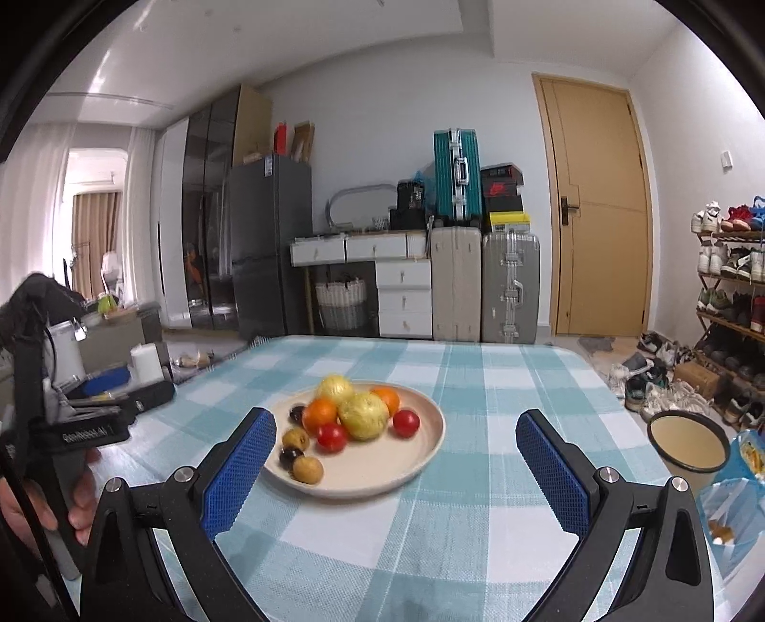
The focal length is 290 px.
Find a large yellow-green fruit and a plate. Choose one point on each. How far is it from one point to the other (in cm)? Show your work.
Large yellow-green fruit: at (362, 413), depth ≈ 27.3 cm
Plate: at (367, 469), depth ≈ 24.5 cm
Offset in the image plane ≈ 4.7 cm
Depth offset = 27.3 - 24.5 = 2.8 cm
Straight-line distance = √(offset in the image plane² + depth offset²) = √(4.7² + 2.8²) = 5.5 cm
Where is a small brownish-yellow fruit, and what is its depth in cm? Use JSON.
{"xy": [306, 469], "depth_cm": 21.8}
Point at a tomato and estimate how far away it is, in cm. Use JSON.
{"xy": [333, 437], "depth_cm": 26.1}
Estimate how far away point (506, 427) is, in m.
0.300
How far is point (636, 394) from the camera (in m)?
0.930
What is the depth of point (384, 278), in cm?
175.6
